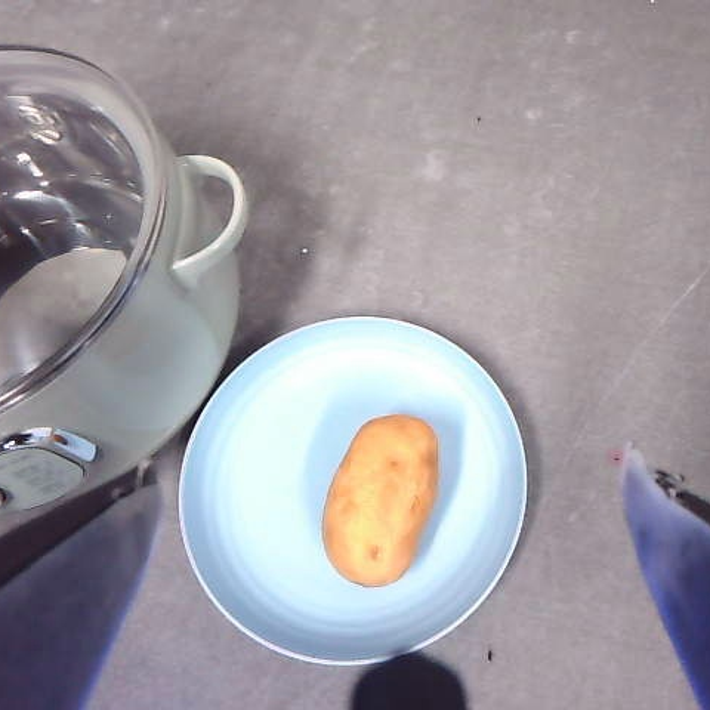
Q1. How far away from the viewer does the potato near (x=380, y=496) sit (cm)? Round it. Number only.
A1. 35

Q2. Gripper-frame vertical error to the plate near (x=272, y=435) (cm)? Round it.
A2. down 13

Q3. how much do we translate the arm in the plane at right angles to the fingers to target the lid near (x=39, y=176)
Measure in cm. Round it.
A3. left 23 and up 2

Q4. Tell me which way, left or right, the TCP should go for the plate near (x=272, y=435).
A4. left

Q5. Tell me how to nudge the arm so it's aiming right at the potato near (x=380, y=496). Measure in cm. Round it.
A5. left 1 and down 12

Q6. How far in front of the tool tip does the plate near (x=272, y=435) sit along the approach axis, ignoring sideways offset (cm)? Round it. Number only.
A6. 26

